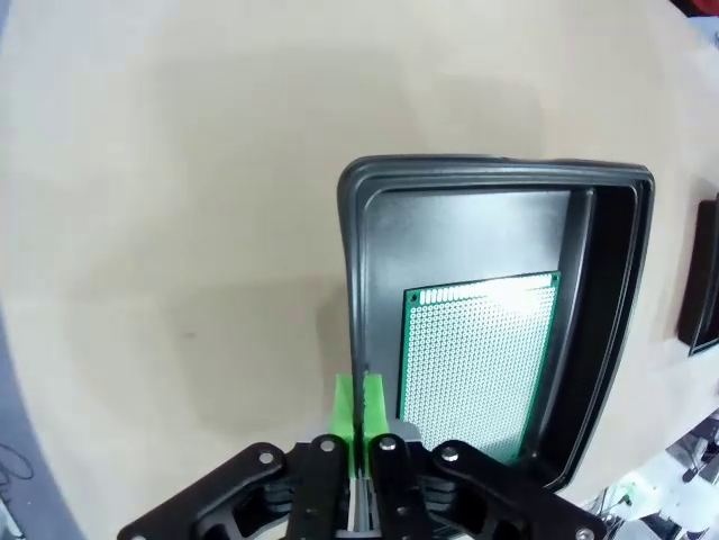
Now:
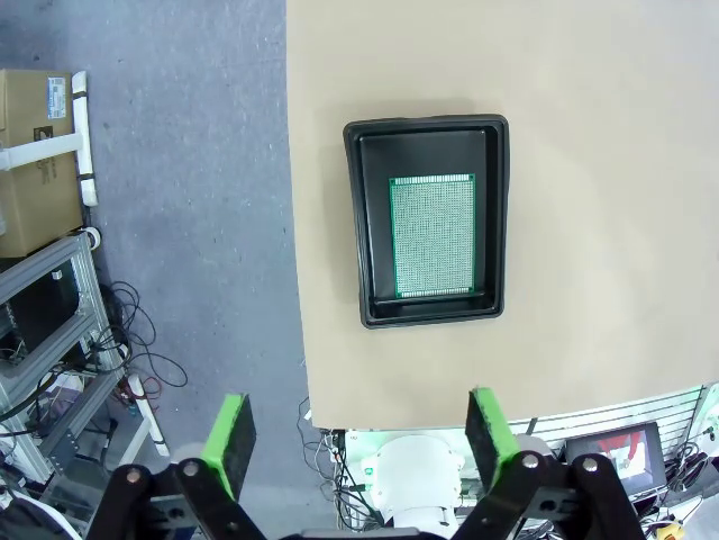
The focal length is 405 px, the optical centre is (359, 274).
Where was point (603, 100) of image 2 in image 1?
[515, 141]
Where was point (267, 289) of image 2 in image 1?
hidden
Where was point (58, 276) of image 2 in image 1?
out of view
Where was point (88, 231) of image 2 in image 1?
out of view
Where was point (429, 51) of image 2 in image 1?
[216, 55]
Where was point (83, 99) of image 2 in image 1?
out of view
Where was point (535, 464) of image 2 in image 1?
on the gripper
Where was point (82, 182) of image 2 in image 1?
out of view
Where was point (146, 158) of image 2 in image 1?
out of view
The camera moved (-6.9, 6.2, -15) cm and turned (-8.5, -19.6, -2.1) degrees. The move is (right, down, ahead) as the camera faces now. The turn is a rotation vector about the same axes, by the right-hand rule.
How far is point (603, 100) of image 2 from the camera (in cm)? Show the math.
Match in image 1: (515, 141)
Lens distortion: too large to triangulate
Estimated depth ≈ 32.2 cm
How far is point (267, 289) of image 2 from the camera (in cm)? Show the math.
Match in image 1: hidden, so can't triangulate
Estimated depth ≈ 136.0 cm
